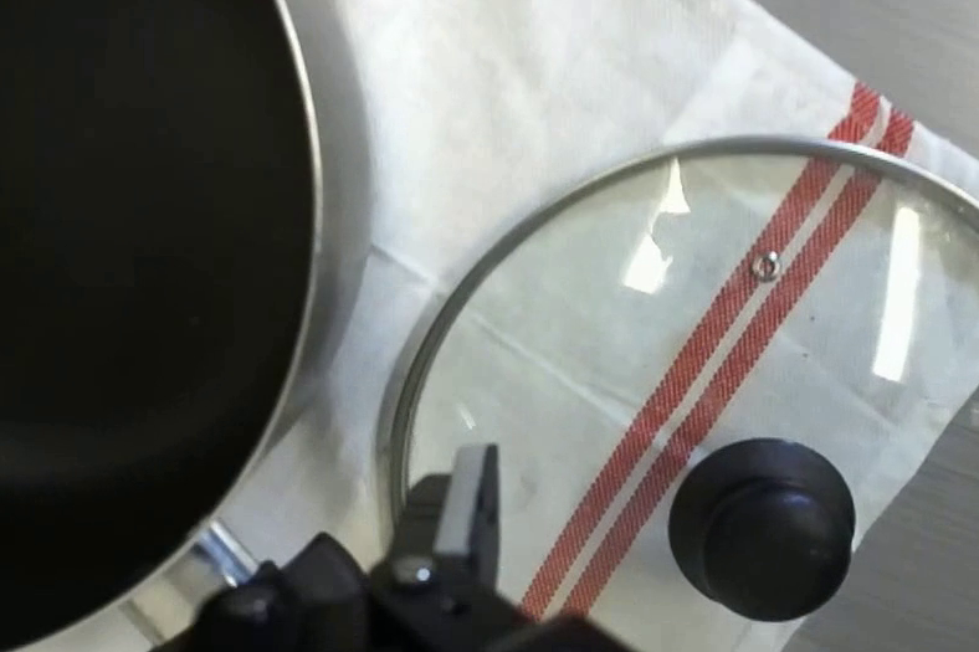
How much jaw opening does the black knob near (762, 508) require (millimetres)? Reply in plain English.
58 millimetres

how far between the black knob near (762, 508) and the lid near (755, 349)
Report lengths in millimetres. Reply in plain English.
Best guess: 64 millimetres.

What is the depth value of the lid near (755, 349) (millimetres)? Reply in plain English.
316 millimetres.

